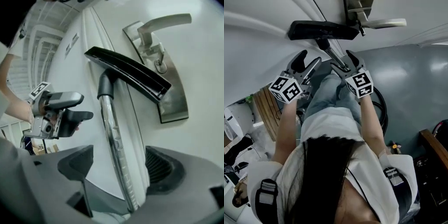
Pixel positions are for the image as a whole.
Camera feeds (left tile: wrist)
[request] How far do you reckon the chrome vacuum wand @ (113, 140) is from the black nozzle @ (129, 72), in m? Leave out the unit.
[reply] 0.141
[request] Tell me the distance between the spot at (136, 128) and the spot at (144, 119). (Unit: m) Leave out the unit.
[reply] 0.034
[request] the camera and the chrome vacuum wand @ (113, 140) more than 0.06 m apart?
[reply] yes
